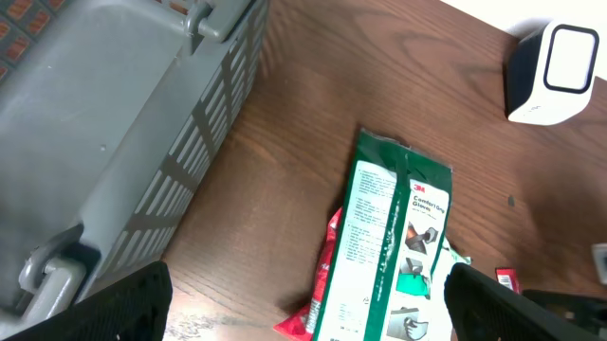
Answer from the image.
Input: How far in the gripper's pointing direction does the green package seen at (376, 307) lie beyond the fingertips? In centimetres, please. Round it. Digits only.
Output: 16
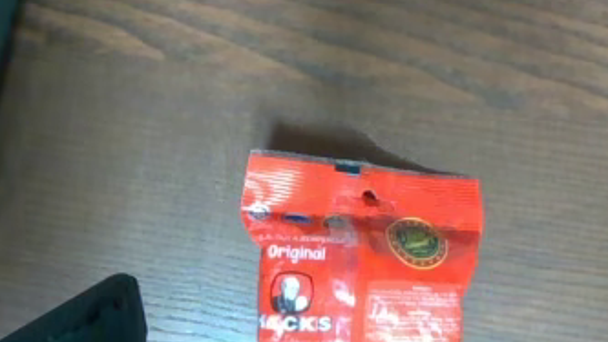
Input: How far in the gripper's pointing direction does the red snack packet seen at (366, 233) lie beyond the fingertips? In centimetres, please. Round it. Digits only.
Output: 13
